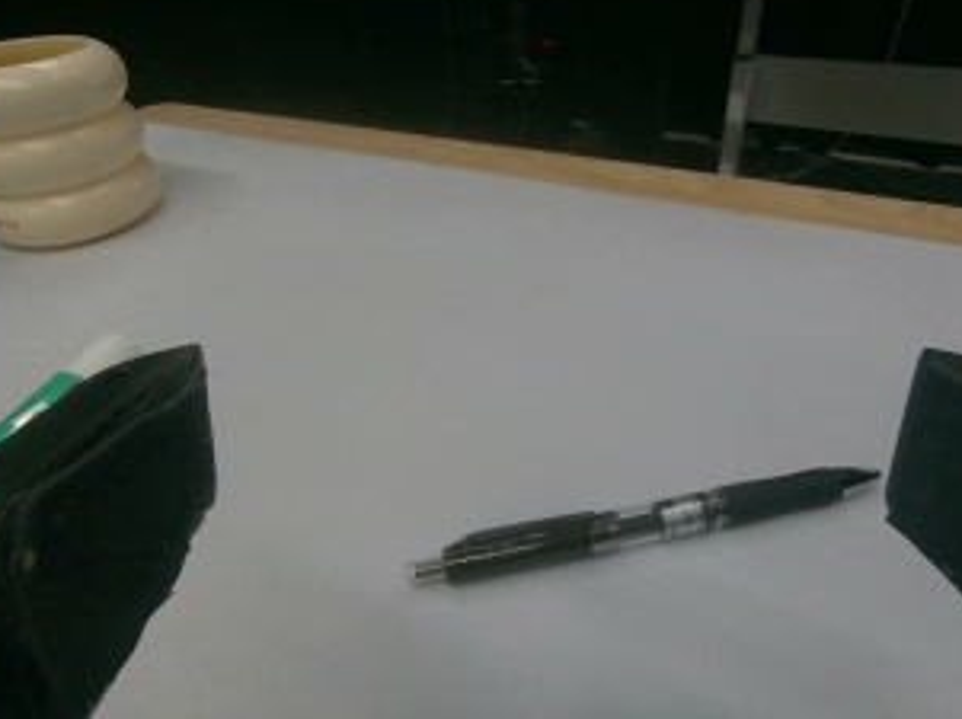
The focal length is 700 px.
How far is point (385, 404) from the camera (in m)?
0.268
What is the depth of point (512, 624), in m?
0.189
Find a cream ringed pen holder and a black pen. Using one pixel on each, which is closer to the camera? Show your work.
Cream ringed pen holder: pixel (33, 116), depth ≈ 35.3 cm
Black pen: pixel (496, 551), depth ≈ 20.0 cm
Depths: 20.0 < 35.3
Closer: black pen
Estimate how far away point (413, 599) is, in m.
0.198
